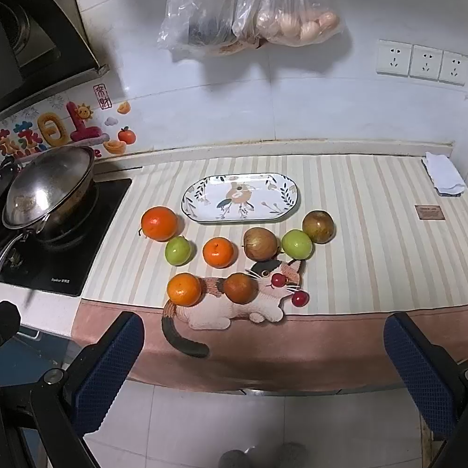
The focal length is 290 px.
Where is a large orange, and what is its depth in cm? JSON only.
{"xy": [183, 288], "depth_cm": 50.4}
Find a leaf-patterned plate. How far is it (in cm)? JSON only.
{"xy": [248, 197], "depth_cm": 69.7}
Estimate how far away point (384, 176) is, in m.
0.72
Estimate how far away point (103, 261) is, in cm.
61.9
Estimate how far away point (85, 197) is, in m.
0.64
